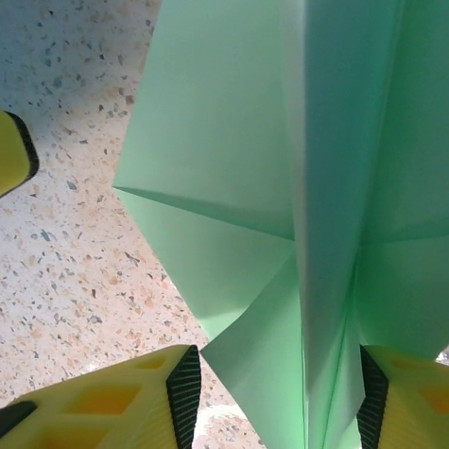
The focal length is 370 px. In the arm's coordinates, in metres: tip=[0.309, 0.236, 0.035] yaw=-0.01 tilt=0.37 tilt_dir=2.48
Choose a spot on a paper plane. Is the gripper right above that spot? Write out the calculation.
Paper plane: pixel (336, 184)
Where the gripper would land: (293, 329)
Gap right in the picture: about 0.012 m
Gap up in the picture: about 0.044 m
Picture right, in the arm's axes = (cos(yaw), sin(yaw)) = (cos(-0.01), sin(-0.01)) = (1.000, -0.010)
Picture up, in the arm's axes = (-sin(yaw), cos(yaw)) = (0.010, 1.000)
Move = gap right * picture right + gap up * picture up = 0.012 * (1.000, -0.010) + 0.044 * (0.010, 1.000) = (0.012, 0.044) m
New position = tip + move = (0.309, 0.236) + (0.012, 0.044) = (0.321, 0.280) m
Distance to move = sqrt(0.012^2 + 0.044^2) = 0.046 m
Lined up (within 0.02 m)? 0.046 >= 0.02, so no
